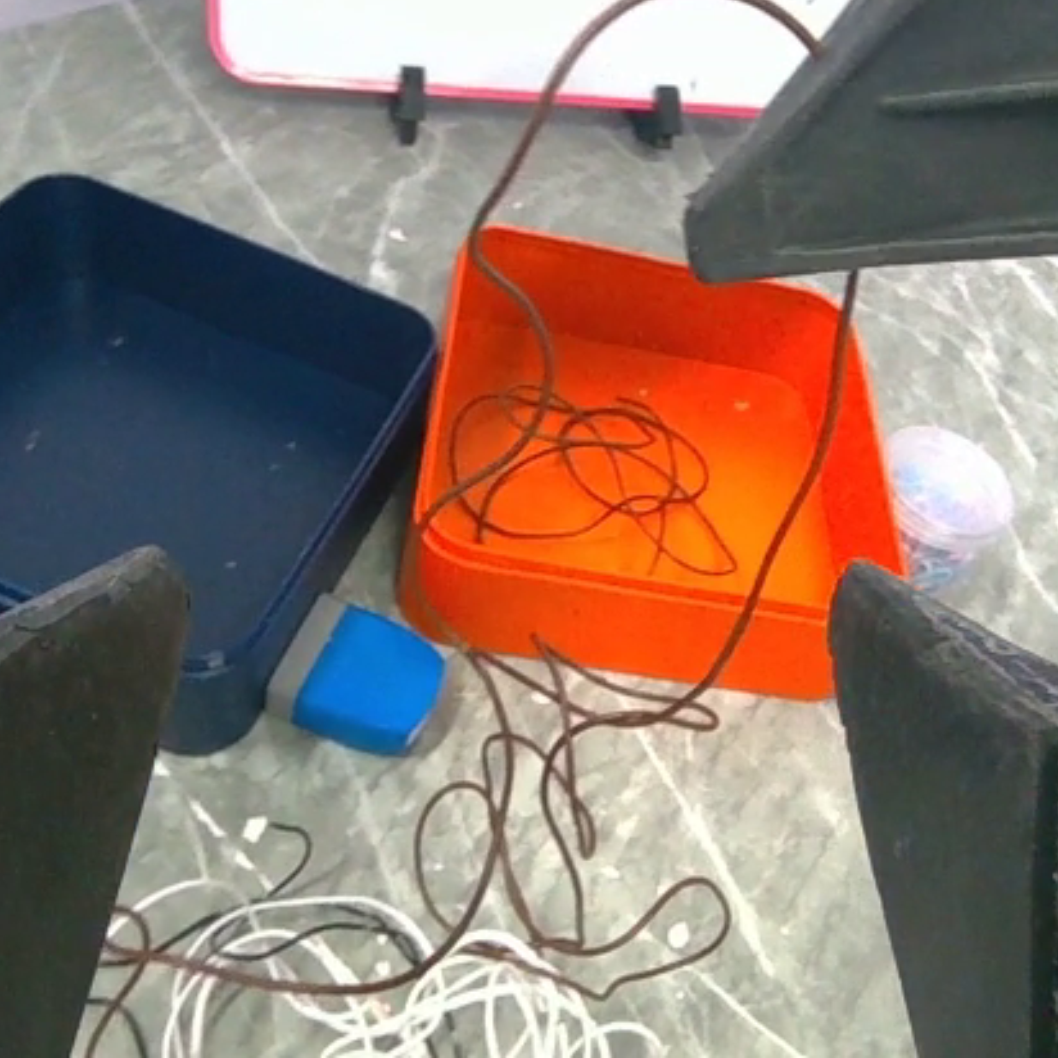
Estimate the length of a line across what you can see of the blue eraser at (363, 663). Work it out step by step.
Physical size ≈ 4.4 cm
Endpoints: (334, 738), (383, 616)
Apparent size = √((383 − 334)² + (738 − 616)²) = 131 px
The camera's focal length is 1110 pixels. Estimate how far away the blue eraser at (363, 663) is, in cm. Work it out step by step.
Distance from the camera = focal length × physical size / apparent size = 1110 × 4.4 / 131 = 37.3 cm
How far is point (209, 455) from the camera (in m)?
0.45
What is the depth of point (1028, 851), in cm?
8.8
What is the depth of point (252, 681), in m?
0.35
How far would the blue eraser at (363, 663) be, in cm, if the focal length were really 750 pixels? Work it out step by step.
Distance from the camera = focal length × physical size / apparent size = 750 × 4.4 / 131 = 25.2 cm
